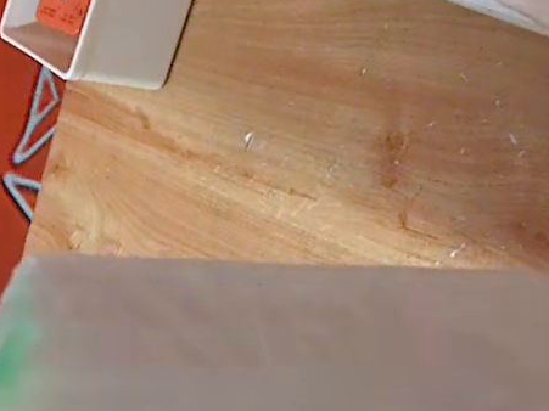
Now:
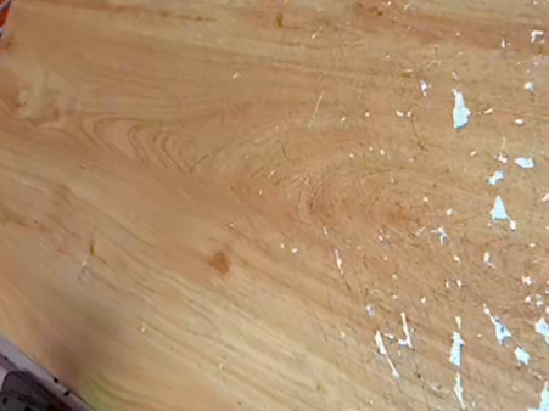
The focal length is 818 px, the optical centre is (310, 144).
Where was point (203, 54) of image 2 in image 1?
[300, 239]
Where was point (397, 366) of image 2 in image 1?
out of view
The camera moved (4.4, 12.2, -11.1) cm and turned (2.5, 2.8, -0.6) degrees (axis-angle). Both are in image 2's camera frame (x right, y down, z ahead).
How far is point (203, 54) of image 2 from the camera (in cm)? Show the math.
Same point in image 1: (300, 239)
Lens distortion: small, but non-square pixels can throw off triangulation
Depth: about 54.4 cm
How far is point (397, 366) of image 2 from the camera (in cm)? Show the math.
Same point in image 1: out of view, so can't triangulate
Depth: about 39.7 cm
